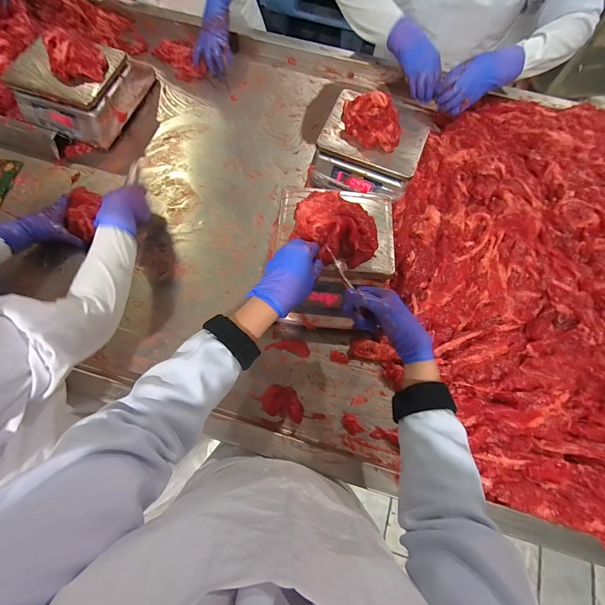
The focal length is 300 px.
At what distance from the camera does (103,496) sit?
0.24m

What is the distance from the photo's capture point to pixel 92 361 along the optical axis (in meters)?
0.56

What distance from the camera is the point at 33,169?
0.75m

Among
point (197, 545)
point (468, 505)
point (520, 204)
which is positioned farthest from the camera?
point (520, 204)

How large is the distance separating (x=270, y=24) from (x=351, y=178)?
179.5 centimetres

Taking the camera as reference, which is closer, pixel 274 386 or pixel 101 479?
pixel 101 479

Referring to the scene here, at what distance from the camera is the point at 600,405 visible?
1.762 feet

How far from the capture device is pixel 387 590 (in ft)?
0.66

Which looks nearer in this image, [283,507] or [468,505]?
[283,507]

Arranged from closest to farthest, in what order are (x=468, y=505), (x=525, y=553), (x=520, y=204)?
(x=468, y=505) < (x=520, y=204) < (x=525, y=553)

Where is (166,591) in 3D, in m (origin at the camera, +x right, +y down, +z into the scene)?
(-0.072, 0.154, 0.162)

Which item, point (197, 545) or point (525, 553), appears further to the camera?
point (525, 553)

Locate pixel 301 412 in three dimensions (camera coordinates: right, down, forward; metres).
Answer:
(-0.002, 0.202, 0.559)

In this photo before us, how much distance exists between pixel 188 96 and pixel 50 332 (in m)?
0.77

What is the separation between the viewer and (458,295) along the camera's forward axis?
608 mm

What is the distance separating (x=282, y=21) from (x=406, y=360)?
2.21 meters

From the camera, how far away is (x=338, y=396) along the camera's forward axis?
1.908 feet

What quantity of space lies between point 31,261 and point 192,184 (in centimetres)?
37.5

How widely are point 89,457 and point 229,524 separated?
0.14m

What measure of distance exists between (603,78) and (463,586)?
2.38 m

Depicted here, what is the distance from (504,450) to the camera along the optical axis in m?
0.53

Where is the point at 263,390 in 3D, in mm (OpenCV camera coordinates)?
(-75, 167, 580)

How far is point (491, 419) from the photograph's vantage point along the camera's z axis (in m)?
0.55
